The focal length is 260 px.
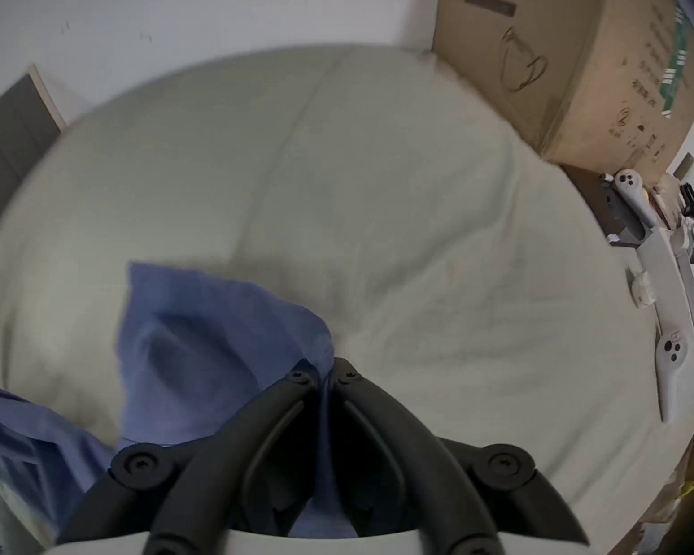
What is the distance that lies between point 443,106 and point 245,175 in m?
0.339

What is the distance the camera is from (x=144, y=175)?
0.846ft

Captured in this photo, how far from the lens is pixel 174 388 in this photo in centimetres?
14.9

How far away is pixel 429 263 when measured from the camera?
8.22 inches

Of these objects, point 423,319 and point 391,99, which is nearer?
point 423,319

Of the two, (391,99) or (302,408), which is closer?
(302,408)

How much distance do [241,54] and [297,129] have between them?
23.38 inches

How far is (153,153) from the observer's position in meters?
0.281

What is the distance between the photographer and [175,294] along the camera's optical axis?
6.87 inches

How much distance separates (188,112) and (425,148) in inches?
16.48

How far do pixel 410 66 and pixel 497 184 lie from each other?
423 millimetres

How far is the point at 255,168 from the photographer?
0.257m

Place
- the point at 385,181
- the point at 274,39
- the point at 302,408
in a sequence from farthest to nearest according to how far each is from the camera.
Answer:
the point at 274,39, the point at 385,181, the point at 302,408

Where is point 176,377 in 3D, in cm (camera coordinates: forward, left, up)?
(15.3, 12.4, -7.8)

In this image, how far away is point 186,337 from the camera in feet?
0.553

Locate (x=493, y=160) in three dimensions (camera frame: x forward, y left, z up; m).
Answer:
(0.284, -0.201, 0.151)

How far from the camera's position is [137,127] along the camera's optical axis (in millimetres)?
333

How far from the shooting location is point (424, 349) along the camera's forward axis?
178 millimetres

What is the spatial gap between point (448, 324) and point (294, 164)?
0.223 meters

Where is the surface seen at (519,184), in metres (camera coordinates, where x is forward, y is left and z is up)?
(0.265, -0.223, 0.111)

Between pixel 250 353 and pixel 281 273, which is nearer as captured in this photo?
pixel 250 353

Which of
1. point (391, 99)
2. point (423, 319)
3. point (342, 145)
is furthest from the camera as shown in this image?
point (391, 99)

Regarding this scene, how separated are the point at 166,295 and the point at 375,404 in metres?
0.187
